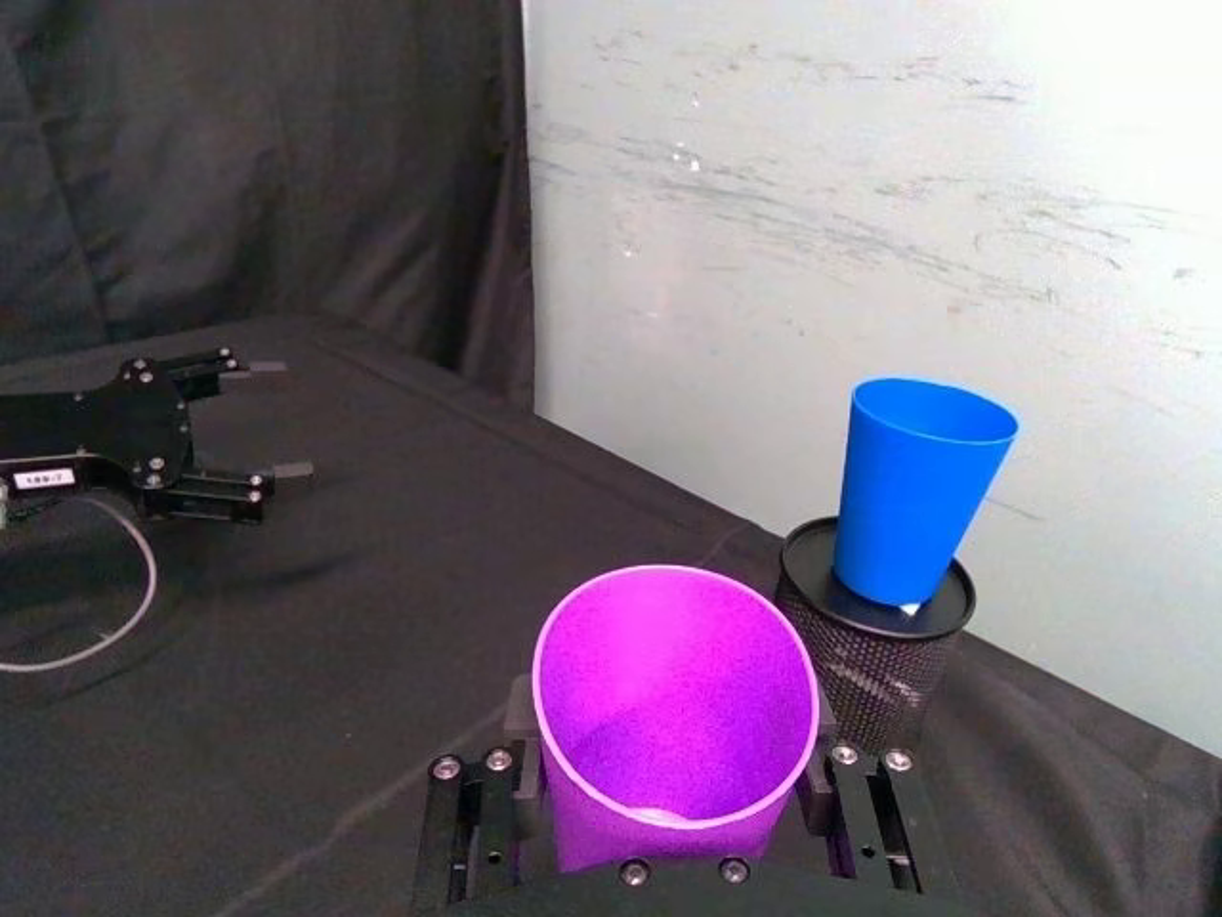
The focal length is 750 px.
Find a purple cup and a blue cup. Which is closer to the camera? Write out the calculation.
Purple cup: at (676, 696), depth ≈ 17.4 cm
Blue cup: at (927, 440), depth ≈ 27.2 cm
Compare the depths: 17.4 < 27.2
Answer: purple cup
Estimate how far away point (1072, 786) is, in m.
0.354
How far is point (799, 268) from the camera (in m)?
0.747
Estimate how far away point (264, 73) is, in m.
0.704
